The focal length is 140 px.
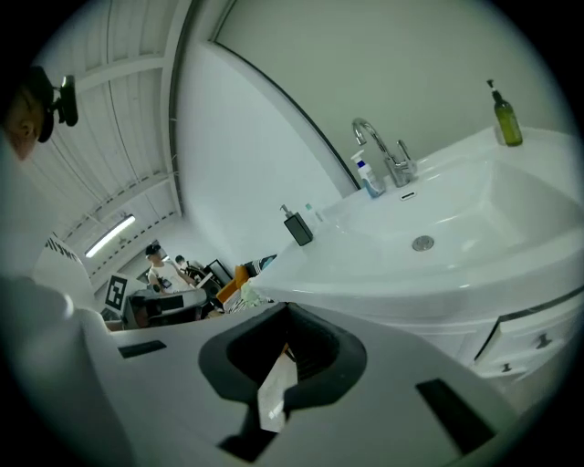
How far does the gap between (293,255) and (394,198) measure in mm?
417

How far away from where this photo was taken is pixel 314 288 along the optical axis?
240 mm

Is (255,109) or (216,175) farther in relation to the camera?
(216,175)

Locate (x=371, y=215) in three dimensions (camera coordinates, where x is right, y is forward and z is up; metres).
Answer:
(0.296, 0.452, 0.065)

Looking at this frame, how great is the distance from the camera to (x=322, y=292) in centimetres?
21.6

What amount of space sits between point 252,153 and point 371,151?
69.1cm

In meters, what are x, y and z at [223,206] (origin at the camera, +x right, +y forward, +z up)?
(-0.756, 1.463, 0.310)

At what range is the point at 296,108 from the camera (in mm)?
632

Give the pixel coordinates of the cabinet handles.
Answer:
(544,343)

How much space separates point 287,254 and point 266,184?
20.71 inches

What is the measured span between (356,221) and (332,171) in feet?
0.98

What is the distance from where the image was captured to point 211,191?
4.730 ft

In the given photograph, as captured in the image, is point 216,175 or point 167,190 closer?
point 216,175

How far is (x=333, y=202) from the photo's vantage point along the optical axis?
2.165 ft

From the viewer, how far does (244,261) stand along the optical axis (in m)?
2.05

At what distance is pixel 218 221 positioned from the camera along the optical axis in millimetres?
1785

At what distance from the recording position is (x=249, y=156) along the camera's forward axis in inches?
32.02

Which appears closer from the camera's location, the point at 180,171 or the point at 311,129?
the point at 311,129
